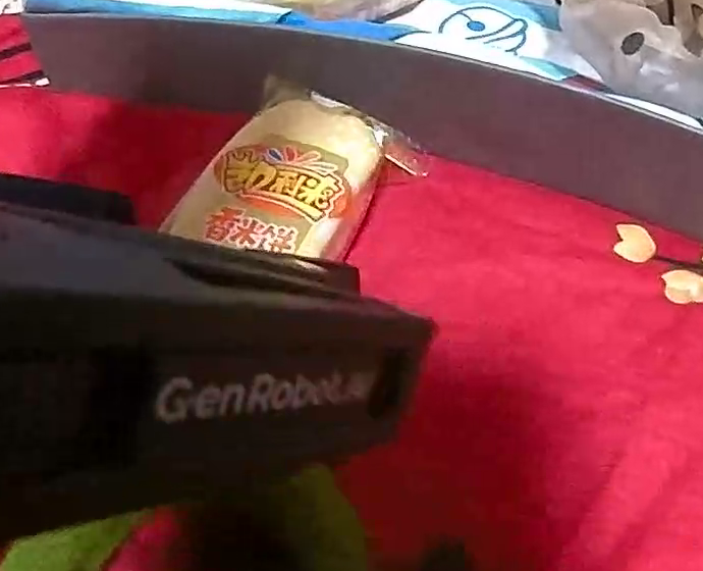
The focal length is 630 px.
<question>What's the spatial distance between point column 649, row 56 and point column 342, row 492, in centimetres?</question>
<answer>16.4 cm</answer>
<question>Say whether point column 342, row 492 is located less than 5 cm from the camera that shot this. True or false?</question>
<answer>false</answer>
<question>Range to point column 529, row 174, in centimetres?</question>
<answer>18.1 cm</answer>
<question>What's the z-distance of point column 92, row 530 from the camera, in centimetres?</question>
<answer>11.0 cm</answer>
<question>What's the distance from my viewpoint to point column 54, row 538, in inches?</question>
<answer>4.2 in</answer>
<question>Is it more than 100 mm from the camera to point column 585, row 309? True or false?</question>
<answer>true</answer>
